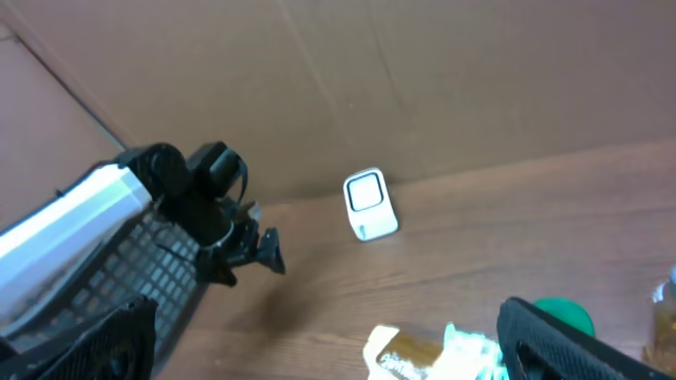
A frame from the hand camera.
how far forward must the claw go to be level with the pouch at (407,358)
Approximately 0.233 m.
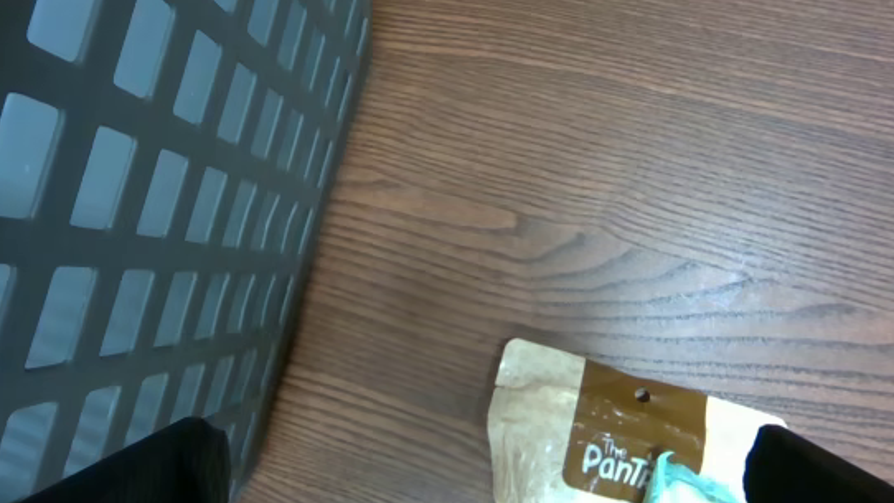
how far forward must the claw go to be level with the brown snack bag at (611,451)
Approximately 0.126 m.
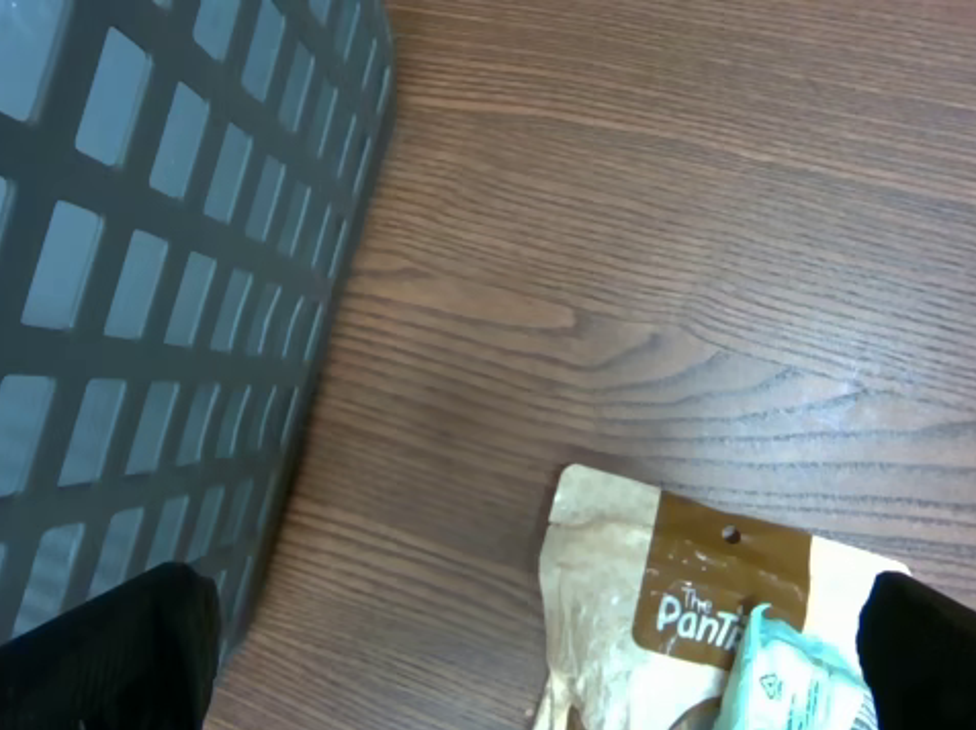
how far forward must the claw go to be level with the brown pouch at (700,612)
Approximately 0.123 m.
